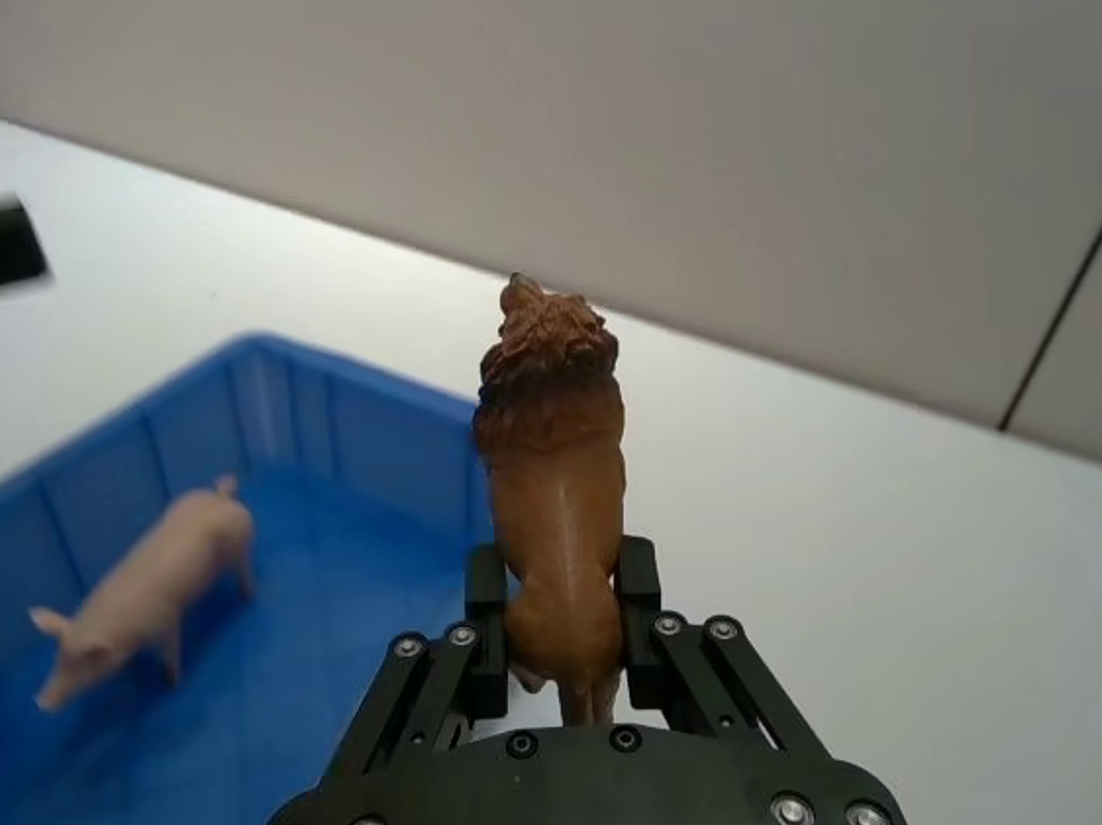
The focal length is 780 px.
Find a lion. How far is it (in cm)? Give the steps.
Pixel: (546, 467)
Endpoints: (549, 292), (549, 680)
Span in the image = 680 − 292 = 388 px
Actual span ≈ 8.0 cm
Depth = focal length × actual span / span in the image = 780 × 8.0 / 388 = 16.1 cm
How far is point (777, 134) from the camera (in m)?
0.457
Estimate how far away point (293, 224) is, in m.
0.634
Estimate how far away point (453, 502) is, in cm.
35.5
